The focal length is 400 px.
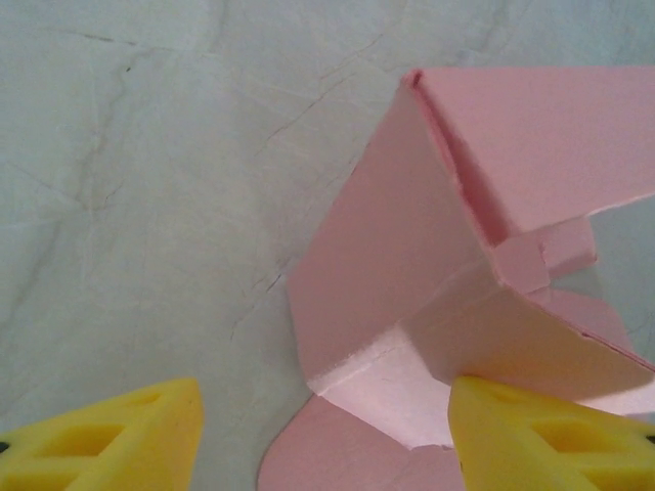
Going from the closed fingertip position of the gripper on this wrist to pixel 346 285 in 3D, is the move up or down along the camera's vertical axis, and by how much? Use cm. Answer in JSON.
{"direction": "up", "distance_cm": 2.5}

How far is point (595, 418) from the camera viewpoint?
0.226 feet

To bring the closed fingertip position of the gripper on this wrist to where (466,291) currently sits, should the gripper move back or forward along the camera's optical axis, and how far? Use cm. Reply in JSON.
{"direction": "back", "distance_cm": 2.4}

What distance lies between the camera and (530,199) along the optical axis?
70mm

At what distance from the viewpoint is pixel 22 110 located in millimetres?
136

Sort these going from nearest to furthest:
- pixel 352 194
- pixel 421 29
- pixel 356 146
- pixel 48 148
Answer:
pixel 352 194 → pixel 48 148 → pixel 356 146 → pixel 421 29

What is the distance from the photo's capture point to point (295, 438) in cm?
14.7

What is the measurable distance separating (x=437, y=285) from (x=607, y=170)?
0.138ft

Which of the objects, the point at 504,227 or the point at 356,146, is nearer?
the point at 504,227

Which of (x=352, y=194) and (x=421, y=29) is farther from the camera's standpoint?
(x=421, y=29)

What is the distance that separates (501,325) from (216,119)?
13.7 centimetres

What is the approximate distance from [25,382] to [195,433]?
0.220 feet

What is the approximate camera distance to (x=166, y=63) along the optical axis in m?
0.161

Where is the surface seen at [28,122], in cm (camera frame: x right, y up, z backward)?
(-10.0, 4.3, -13.6)

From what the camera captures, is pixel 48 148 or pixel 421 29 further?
pixel 421 29

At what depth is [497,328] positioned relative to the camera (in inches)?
2.86

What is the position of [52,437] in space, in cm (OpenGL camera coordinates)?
(-4.4, -3.1, -6.5)

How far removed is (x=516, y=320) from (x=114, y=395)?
121mm

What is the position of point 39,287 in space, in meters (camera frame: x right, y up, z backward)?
(-0.089, -0.013, -0.126)

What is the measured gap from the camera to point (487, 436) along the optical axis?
74 mm

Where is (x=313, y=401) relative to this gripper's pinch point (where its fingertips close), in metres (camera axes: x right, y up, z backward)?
(-0.004, -0.024, -0.060)

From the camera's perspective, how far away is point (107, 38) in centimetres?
15.4

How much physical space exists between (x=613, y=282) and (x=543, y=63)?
153 millimetres

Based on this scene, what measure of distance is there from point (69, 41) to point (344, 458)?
18.8cm

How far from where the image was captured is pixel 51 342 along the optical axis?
0.406ft

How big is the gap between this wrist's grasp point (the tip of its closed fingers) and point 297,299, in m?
0.057

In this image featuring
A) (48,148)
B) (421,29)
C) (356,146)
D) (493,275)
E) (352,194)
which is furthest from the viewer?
(421,29)
